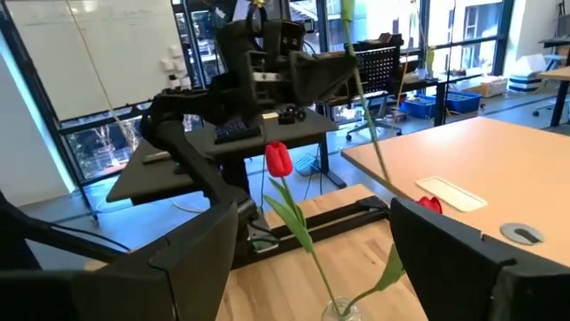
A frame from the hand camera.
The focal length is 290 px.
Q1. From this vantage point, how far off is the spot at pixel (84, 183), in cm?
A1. 272.6 cm

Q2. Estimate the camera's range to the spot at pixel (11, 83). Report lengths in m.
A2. 2.406 m

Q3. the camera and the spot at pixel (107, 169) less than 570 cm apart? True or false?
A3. true

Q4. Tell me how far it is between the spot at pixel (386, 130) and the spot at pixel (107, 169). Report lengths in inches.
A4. 118.8 in

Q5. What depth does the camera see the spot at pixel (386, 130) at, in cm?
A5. 336.1 cm

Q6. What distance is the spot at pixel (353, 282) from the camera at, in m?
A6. 0.554 m

